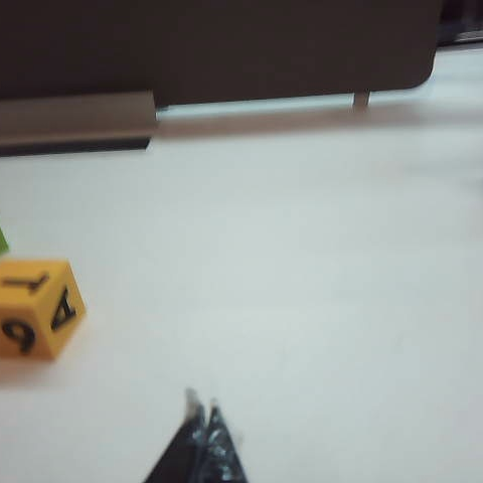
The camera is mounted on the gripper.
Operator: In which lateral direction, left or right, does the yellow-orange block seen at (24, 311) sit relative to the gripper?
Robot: From what I can see, left.
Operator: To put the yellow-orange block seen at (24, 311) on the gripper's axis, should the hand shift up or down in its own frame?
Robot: Move down.
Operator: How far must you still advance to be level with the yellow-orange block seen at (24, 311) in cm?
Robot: Around 15.5cm to go.
